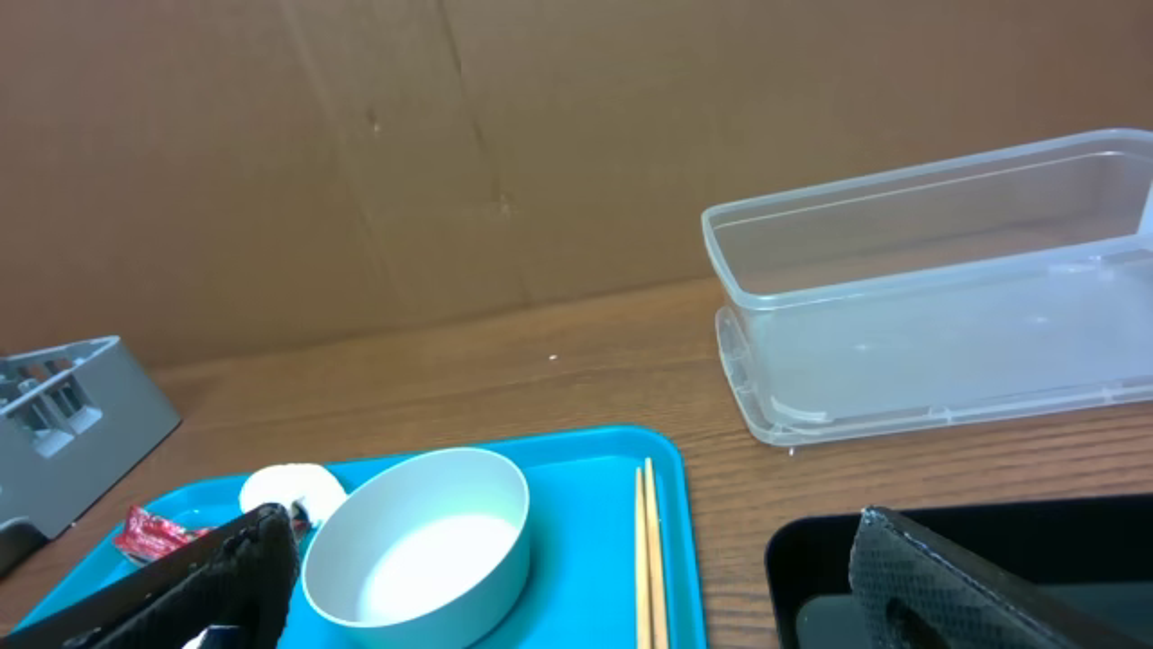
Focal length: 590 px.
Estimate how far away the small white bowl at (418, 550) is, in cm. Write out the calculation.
Real span ≈ 11.7 cm
Edges: (308, 548), (528, 548)
Apparent span = 528 - 308 = 220 px
Distance from the camera = focal length * real span / apparent span = 590 * 11.7 / 220 = 31.4 cm
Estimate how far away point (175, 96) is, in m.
0.584
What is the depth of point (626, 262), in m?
0.624
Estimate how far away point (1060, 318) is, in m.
0.315
